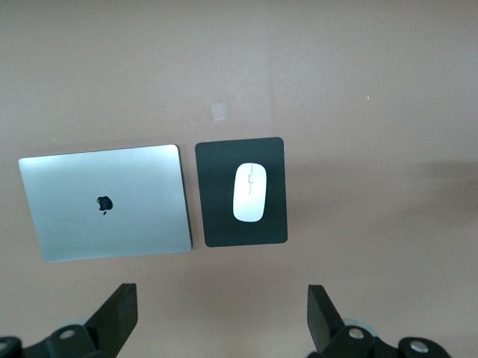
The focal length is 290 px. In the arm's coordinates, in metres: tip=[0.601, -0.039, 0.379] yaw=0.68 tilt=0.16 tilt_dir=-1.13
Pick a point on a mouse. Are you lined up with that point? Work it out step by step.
Mouse: pixel (251, 175)
Where the gripper would land: (243, 167)
Error right in the picture ≈ 0.015 m
Error up in the picture ≈ -0.016 m
Picture right, in the arm's axes = (cos(yaw), sin(yaw)) = (cos(0.68), sin(0.68)) = (0.778, 0.629)
Picture up, in the arm's axes = (-sin(yaw), cos(yaw)) = (-0.629, 0.778)
Move = error right · picture right + error up · picture up = 0.015 · (0.778, 0.629) + (-0.016) · (-0.629, 0.778) = (0.022, -0.003) m
New position = tip + move = (0.601, -0.039) + (0.022, -0.003) = (0.623, -0.042) m
Length of the move = √(0.022² + (-0.003)²) = 0.022 m
Lined up (within 0.02 m)? 0.022 ≥ 0.02, so no
